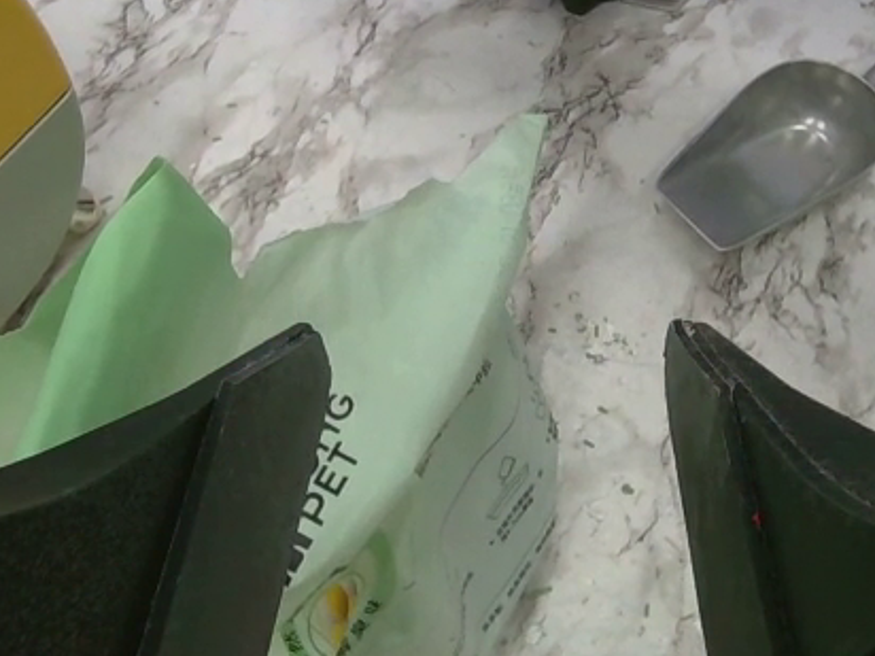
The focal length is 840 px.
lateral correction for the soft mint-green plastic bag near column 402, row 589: left
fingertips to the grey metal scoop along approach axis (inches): 11.3
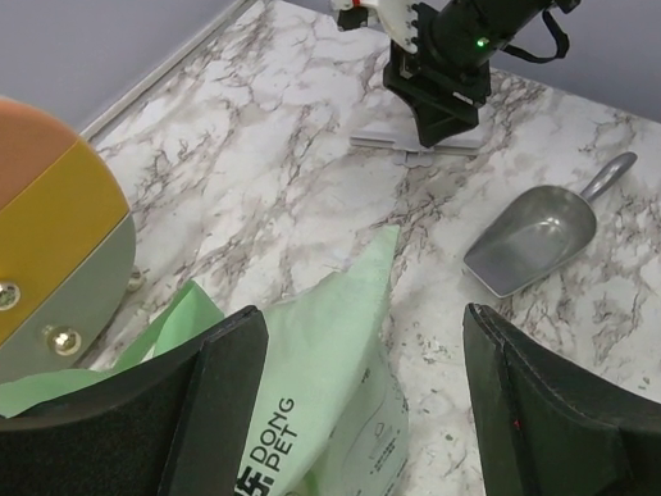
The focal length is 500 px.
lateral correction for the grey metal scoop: right
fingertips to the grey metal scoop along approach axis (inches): 10.7
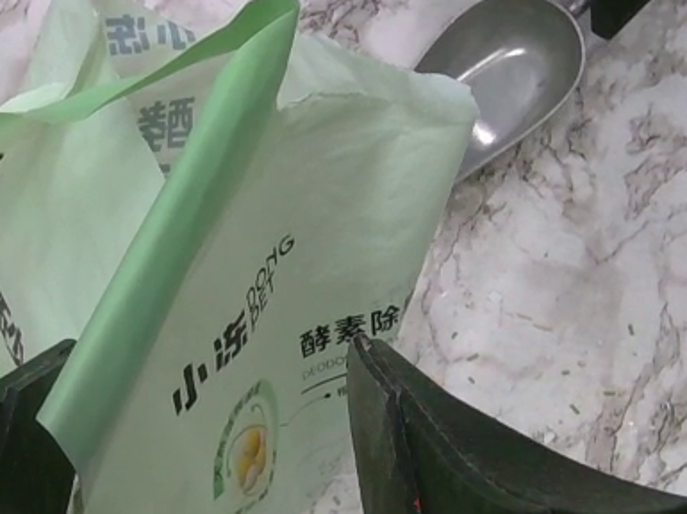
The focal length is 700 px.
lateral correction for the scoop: right
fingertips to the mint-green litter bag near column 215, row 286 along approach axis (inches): 1.2
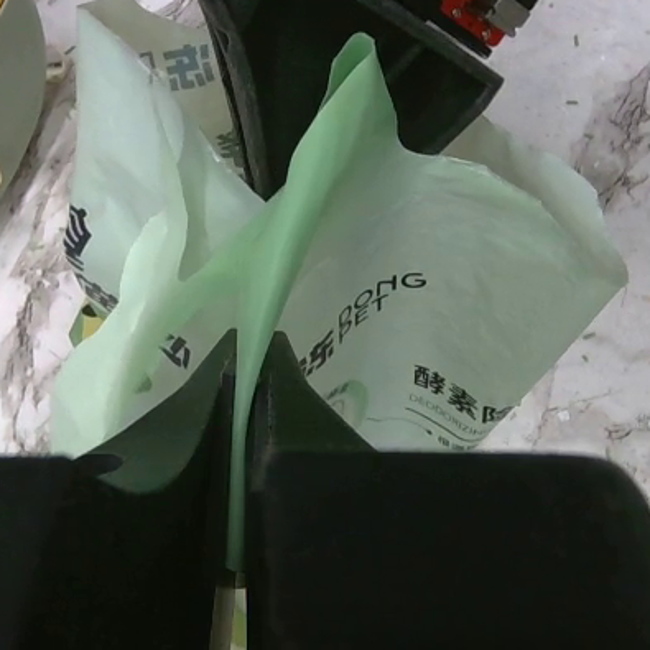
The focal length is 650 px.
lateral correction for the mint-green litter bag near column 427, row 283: right
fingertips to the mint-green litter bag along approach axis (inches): 1.3
